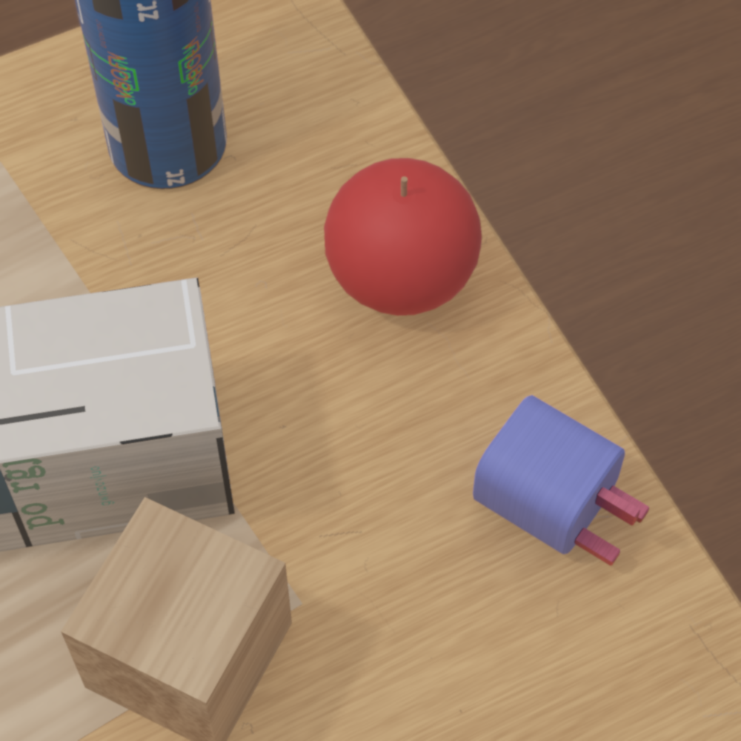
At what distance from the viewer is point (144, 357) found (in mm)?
628

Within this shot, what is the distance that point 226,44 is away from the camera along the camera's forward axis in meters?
0.798

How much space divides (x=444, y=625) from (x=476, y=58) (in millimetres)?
1334

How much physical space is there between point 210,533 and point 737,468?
1124mm

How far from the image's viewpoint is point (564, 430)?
2.143 feet

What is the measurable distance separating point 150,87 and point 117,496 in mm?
168

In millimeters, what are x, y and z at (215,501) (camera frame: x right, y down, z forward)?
(-60, 51, 664)

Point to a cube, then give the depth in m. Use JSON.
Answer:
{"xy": [180, 623], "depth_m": 0.594}

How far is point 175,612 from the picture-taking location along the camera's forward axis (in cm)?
59.6

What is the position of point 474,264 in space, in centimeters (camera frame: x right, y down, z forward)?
(4.3, -4.3, 70.1)

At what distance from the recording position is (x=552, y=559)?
66.9 cm

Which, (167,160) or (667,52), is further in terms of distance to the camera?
(667,52)

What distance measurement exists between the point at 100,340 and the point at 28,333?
0.088 ft

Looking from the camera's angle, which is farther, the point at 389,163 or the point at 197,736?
the point at 389,163

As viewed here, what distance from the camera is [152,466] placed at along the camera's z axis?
630 mm

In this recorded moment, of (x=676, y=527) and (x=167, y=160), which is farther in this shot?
(x=167, y=160)

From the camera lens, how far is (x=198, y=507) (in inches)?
26.25

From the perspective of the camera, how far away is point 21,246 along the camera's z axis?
741 millimetres
